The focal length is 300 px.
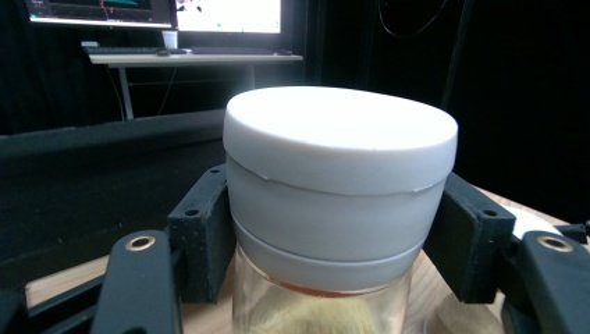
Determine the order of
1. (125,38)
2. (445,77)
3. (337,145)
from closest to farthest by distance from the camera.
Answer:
(337,145)
(445,77)
(125,38)

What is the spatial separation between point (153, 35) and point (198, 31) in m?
0.226

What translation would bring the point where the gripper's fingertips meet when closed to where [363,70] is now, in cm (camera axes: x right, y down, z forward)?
(33.0, -48.8, 137.9)

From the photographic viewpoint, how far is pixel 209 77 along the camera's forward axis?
1.677m

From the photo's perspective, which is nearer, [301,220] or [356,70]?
[301,220]

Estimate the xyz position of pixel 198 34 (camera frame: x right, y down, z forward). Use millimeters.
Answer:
(-530, -729, 1644)

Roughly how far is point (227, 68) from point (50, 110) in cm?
92.5

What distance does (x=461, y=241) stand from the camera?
74mm

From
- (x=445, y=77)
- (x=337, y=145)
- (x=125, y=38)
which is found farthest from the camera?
(x=125, y=38)

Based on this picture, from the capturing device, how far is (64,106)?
1.555m

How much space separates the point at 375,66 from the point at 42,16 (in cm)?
144.0

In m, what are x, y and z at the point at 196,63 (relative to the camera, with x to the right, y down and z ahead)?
(-0.426, -0.452, 1.307)

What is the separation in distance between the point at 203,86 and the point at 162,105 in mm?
244

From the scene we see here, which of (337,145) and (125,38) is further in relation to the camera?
(125,38)

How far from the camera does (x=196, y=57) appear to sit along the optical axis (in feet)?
4.340

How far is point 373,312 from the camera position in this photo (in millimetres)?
72

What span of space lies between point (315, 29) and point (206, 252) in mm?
1846

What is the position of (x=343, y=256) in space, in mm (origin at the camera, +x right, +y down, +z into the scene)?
(10, 19, 64)

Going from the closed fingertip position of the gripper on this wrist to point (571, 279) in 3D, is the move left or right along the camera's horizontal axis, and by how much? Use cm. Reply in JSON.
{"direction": "right", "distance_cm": 4.0}

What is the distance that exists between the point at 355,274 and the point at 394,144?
0.030 metres

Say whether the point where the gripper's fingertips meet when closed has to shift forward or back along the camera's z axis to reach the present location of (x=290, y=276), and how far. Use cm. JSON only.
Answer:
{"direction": "back", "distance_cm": 4.5}

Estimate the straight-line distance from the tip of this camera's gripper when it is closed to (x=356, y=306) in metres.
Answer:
0.050

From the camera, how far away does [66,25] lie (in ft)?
4.222

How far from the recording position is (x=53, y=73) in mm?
1486

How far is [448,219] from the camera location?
0.079 metres

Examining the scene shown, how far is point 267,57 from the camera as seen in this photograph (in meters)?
1.497

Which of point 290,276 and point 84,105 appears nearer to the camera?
point 290,276
